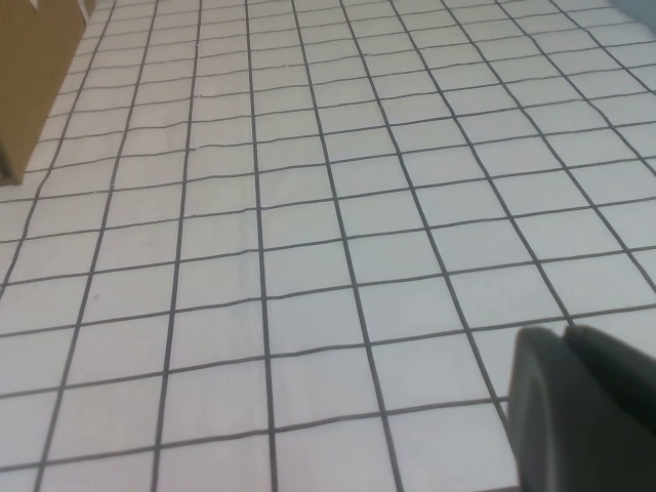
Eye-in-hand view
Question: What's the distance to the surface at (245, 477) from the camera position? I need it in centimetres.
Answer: approximately 24.7 cm

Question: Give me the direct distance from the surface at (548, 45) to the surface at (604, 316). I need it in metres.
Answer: approximately 0.298 m

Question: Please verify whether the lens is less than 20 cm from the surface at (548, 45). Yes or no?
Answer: no

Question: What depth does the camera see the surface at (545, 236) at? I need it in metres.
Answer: approximately 0.337 m

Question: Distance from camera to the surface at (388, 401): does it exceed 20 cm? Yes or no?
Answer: yes

